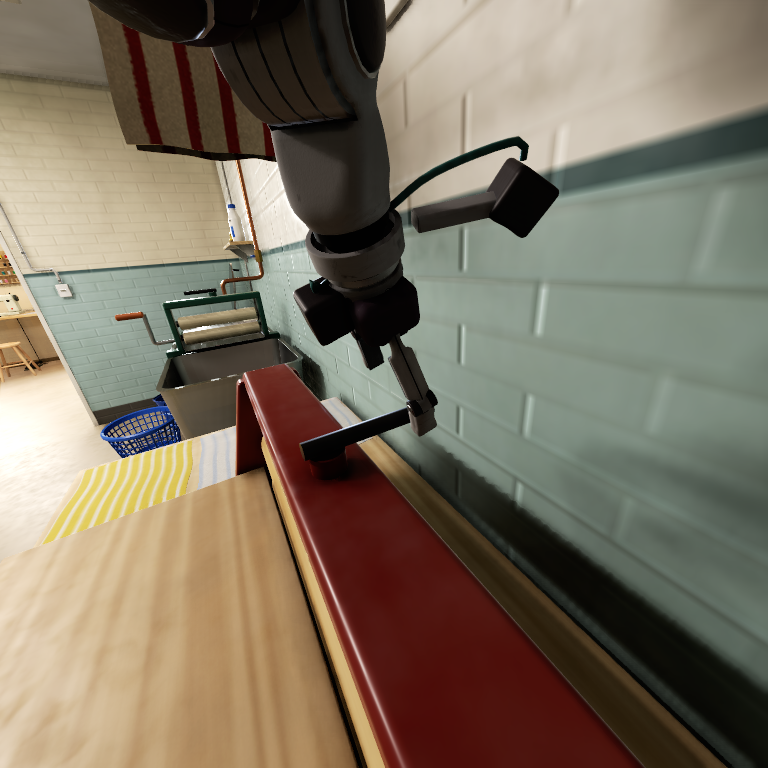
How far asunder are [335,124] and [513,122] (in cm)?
31.5

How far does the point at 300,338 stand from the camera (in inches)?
55.58

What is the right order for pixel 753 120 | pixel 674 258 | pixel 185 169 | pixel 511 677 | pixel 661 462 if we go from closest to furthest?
pixel 511 677 → pixel 753 120 → pixel 674 258 → pixel 661 462 → pixel 185 169

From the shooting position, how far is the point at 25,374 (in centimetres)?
430.6

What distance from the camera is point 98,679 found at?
11.49 inches

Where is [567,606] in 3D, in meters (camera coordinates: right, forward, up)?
(0.247, 0.413, -0.300)

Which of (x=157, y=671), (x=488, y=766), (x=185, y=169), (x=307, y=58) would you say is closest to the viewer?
(x=307, y=58)

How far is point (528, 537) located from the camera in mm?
445

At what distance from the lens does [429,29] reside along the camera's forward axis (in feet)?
1.220

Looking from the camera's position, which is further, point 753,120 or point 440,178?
point 440,178

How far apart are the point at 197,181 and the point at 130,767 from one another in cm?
322.0

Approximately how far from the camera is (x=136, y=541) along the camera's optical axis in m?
0.439

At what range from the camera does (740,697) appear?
267mm

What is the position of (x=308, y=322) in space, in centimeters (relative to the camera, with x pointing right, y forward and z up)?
(-3.8, 15.5, 3.1)

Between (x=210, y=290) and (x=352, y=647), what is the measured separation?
1.562 m

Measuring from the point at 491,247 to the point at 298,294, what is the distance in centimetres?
30.5

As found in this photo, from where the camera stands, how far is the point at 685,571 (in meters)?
0.279

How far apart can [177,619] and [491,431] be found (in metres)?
0.446

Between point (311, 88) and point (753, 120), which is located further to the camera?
point (753, 120)

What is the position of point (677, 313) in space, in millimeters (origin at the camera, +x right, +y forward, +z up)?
(229, 239, 55)

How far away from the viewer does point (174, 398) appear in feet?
3.312

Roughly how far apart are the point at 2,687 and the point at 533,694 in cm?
48.4

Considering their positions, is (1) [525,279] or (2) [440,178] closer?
(1) [525,279]
